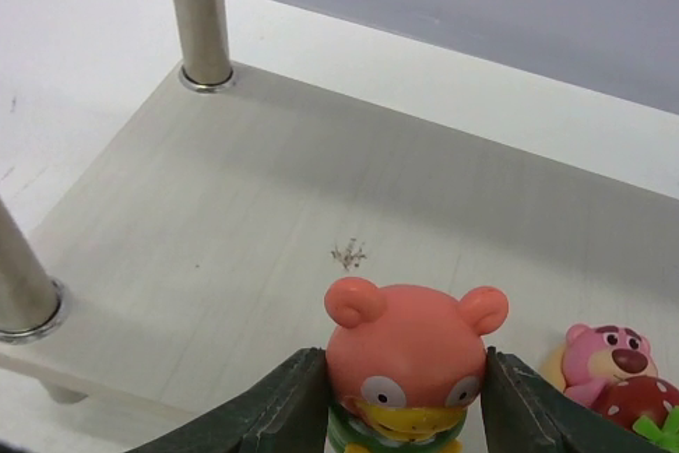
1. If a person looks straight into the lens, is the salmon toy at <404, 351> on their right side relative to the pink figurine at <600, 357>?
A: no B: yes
B
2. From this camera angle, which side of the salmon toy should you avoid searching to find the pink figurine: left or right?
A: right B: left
B
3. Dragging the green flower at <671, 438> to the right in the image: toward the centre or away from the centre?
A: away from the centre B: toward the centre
A
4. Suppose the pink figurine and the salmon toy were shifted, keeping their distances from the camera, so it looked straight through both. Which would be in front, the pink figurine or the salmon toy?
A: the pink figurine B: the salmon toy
B
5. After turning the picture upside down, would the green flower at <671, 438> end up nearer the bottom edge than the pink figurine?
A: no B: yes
A
